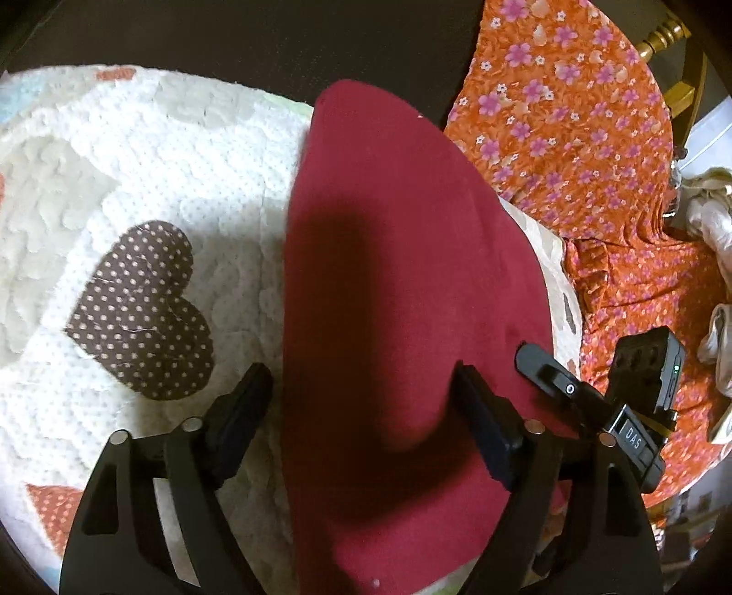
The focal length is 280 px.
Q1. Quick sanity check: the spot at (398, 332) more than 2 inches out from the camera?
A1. yes

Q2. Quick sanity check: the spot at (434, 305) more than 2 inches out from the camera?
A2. yes

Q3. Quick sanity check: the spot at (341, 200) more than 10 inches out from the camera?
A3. no

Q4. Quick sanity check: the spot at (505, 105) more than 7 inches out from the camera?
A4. yes

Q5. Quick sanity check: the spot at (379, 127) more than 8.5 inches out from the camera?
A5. no

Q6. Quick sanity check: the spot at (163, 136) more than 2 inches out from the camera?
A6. yes

